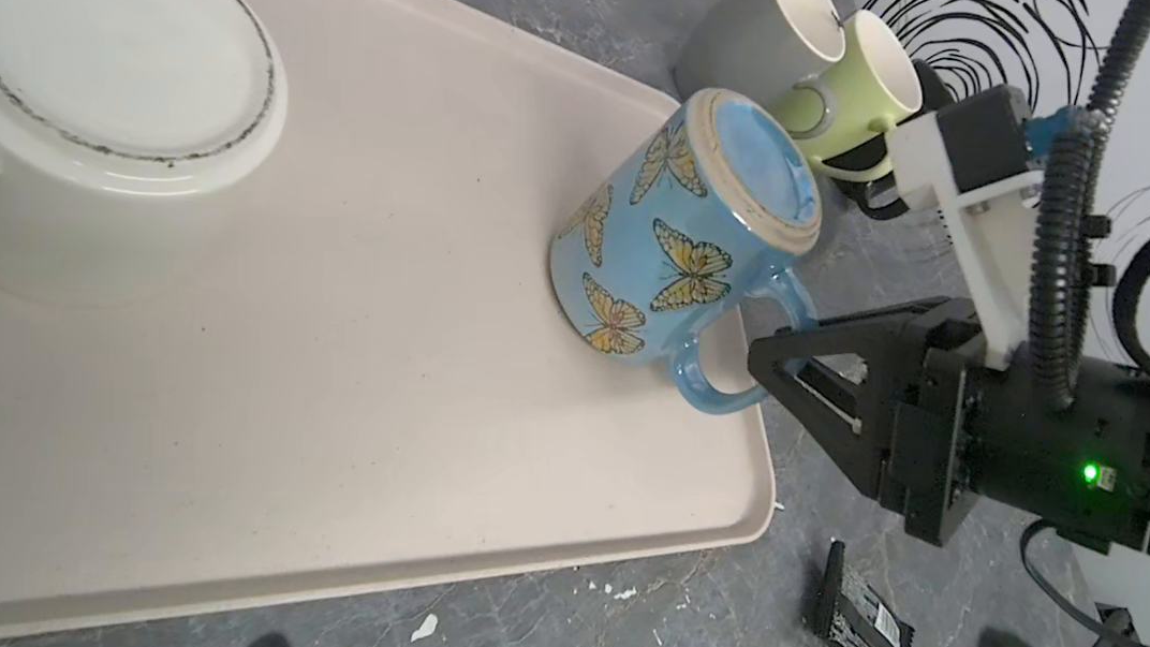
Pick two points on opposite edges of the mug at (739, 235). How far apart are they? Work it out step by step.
Real span: about 12.9 cm
Opposite edges: (614, 358), (808, 168)
Span in pixels = sqrt((808 - 614)^2 + (358 - 168)^2) = 272 px
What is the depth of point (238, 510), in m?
0.242
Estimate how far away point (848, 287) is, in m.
0.579
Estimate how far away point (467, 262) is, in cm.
34.2
